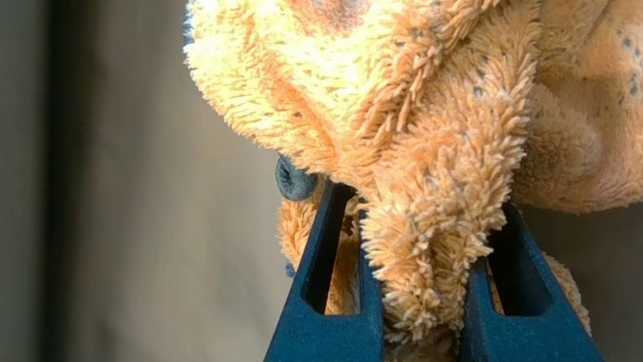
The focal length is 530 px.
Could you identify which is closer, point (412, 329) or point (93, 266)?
point (412, 329)

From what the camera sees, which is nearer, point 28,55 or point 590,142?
point 590,142

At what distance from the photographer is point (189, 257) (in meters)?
0.264

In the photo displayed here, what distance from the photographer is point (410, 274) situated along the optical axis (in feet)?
0.271

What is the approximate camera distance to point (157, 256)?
280 millimetres

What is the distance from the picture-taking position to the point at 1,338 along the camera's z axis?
30.3cm

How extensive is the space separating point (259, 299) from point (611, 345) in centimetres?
14.5

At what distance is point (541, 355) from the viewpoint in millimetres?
71

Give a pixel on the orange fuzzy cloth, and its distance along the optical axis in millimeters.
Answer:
(463,62), 77 millimeters

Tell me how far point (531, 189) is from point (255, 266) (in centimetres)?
15.4

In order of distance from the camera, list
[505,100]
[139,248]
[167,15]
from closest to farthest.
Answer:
[505,100], [167,15], [139,248]

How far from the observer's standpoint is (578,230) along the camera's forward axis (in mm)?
146

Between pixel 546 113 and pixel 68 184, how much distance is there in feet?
0.928

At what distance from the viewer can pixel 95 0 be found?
265mm

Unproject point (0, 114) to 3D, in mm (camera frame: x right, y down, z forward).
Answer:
(-146, -30, 251)

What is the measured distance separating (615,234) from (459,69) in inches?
3.66

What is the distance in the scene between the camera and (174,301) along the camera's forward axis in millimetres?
279

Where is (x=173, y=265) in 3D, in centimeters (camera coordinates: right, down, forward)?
(-7.4, 4.3, 27.3)
